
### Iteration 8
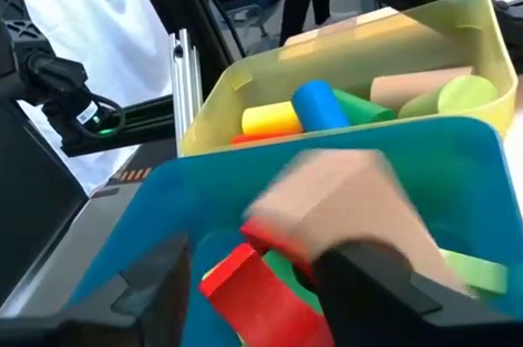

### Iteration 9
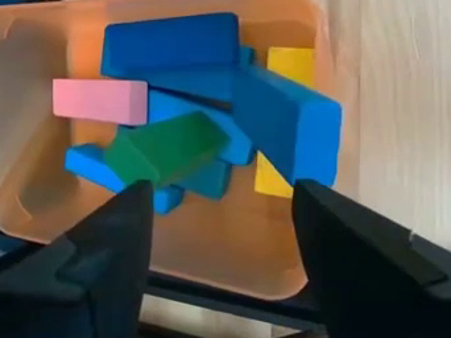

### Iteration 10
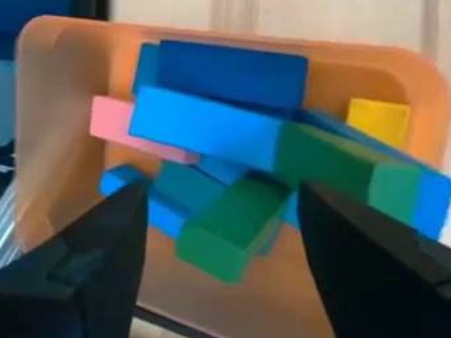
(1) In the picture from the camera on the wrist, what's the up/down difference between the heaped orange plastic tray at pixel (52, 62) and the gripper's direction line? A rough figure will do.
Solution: 1 cm up
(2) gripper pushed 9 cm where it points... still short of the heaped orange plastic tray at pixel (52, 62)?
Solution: Yes
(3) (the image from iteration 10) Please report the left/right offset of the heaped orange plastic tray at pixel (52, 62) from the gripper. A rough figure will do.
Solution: 8 cm left
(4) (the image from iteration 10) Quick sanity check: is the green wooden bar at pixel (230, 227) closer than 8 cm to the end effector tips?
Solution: Yes
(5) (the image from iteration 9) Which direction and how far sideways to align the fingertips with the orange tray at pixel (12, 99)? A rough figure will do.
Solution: 11 cm left
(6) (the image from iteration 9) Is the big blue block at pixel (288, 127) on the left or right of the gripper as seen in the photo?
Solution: Right
